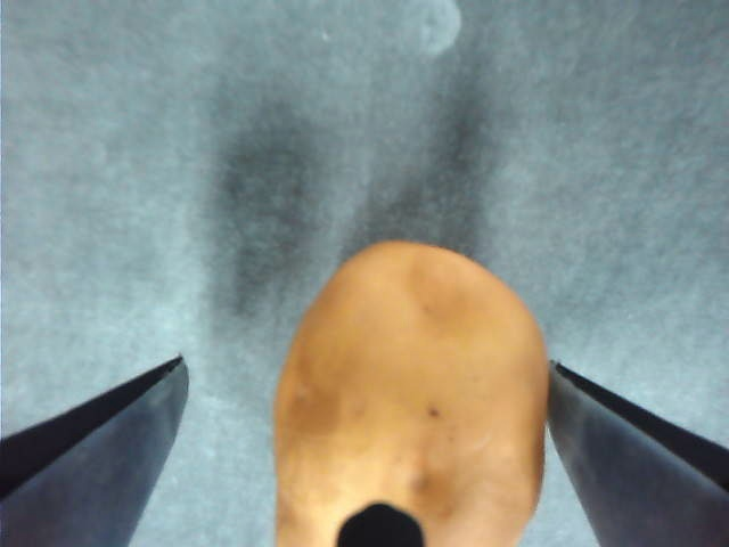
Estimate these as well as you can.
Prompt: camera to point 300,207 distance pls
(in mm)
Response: Point 300,207 sits about 146 mm away.

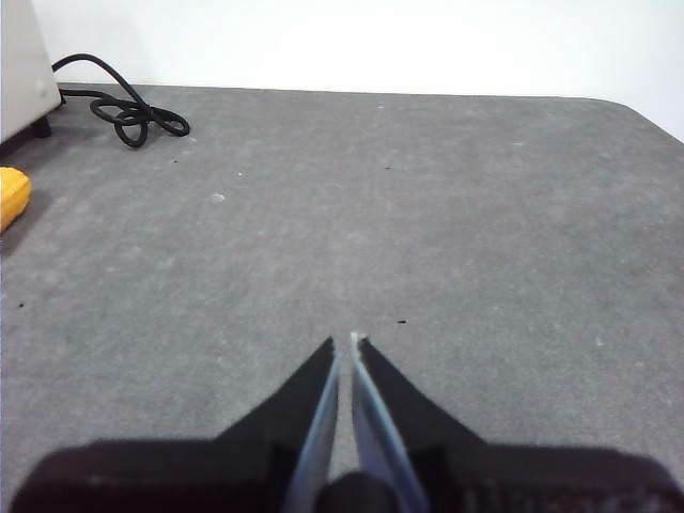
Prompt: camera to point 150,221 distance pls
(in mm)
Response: Point 150,221 sits about 405 mm away.

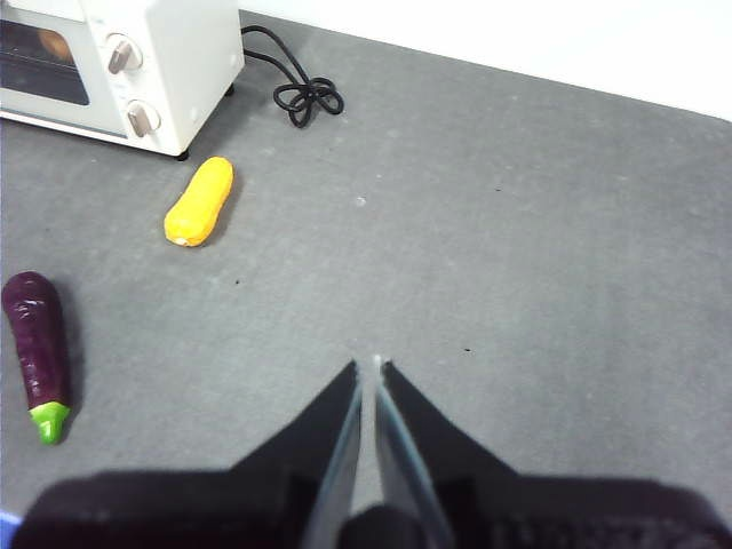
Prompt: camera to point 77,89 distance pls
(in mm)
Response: Point 77,89 sits about 555 mm away.

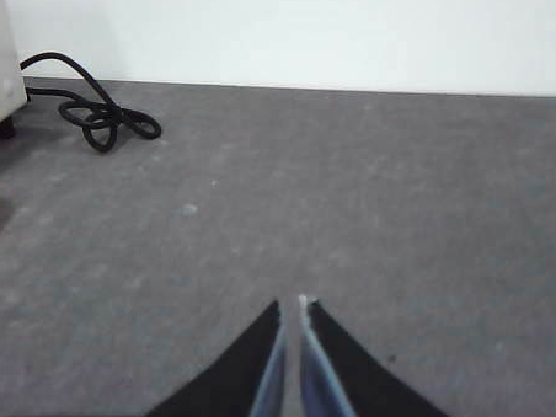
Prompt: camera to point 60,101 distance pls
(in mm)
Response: Point 60,101 sits about 716 mm away.

